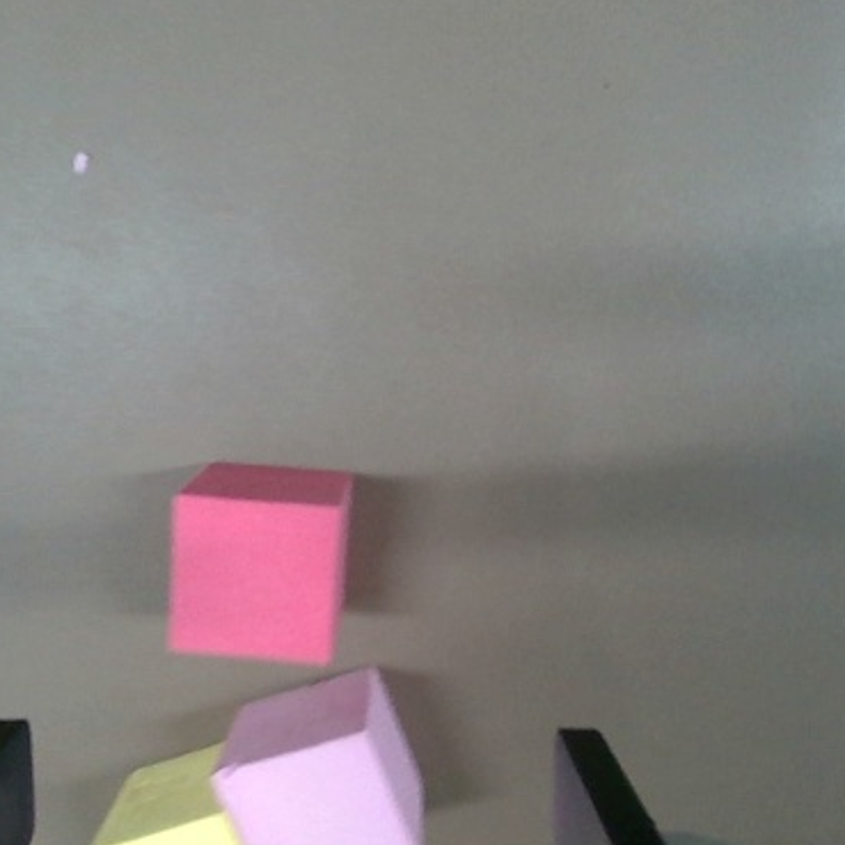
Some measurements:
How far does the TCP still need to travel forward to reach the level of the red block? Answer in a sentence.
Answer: Along where the gripper points, the separation between its tips and the red block is 15.7 centimeters.
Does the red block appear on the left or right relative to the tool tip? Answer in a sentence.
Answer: From the hand's current position, the red block is to the left.
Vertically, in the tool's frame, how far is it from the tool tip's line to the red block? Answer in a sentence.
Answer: In the gripper's frame, the red block sits relative to its pointing line, up or down, at 0.5 centimeters up.
